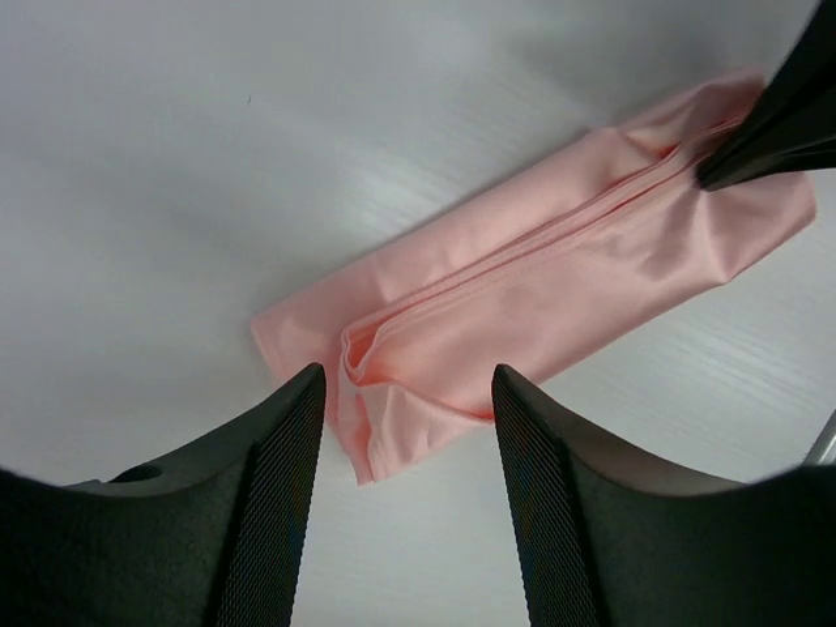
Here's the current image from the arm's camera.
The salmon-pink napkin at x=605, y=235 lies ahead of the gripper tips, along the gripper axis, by 4 inches.
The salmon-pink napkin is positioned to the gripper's right.
